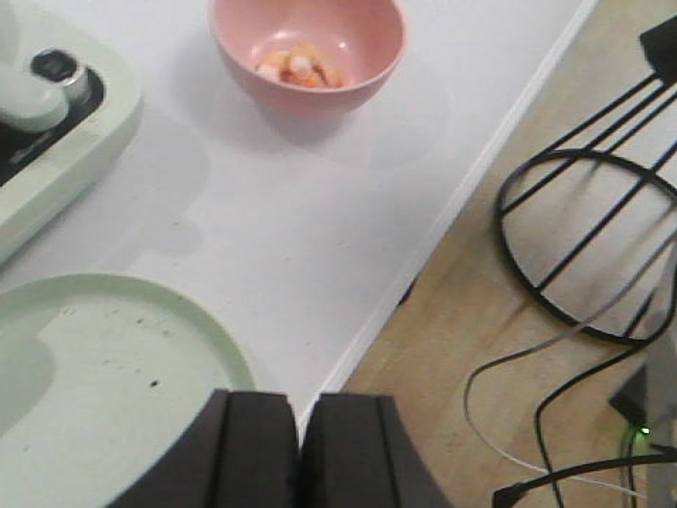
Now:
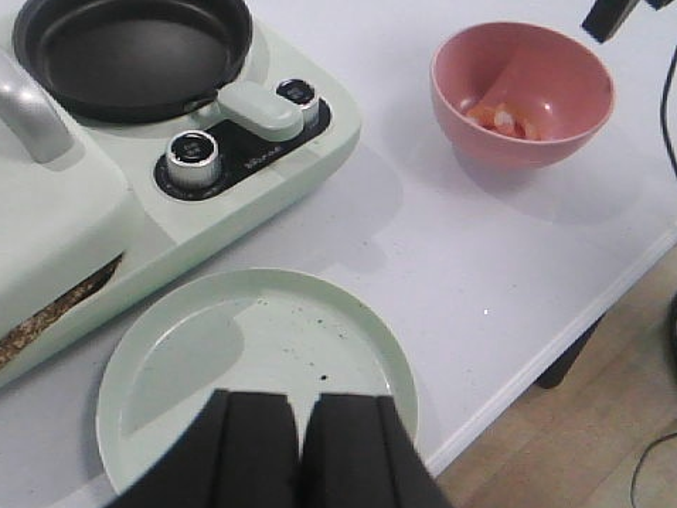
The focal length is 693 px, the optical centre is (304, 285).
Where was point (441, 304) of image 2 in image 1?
[266, 276]
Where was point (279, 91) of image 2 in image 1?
[34, 67]
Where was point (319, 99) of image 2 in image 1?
[85, 69]
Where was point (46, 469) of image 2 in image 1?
out of view
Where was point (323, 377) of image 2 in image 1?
[153, 383]
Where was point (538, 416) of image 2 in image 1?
[394, 334]
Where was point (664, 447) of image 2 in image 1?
[508, 339]
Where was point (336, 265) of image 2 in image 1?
[147, 253]
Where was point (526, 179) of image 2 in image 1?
[333, 123]
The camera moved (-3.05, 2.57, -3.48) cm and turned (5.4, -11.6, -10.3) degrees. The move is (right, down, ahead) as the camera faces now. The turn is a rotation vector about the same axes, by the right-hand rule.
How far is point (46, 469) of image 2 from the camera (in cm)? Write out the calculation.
Same point in image 1: out of view, so can't triangulate
Estimated depth ~ 39.5 cm
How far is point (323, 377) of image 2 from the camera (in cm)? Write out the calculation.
Same point in image 1: (153, 383)
Lens distortion: small
Without the rotation = (153, 383) rotated by (-5.4, 11.6, 10.3) degrees = (273, 431)
Shift in y = 431 - 377 = 54 px
Pixels from centre = 431 - 285 = 146 px
Depth = (focal length * move down - pixels from centre * move ahead) / shift = (693 * 2.57 - 146 * (-3.48)) / 54 = (1781.01 - (-508.08)) / 54 = 2289.09 / 54 = 42.4 cm
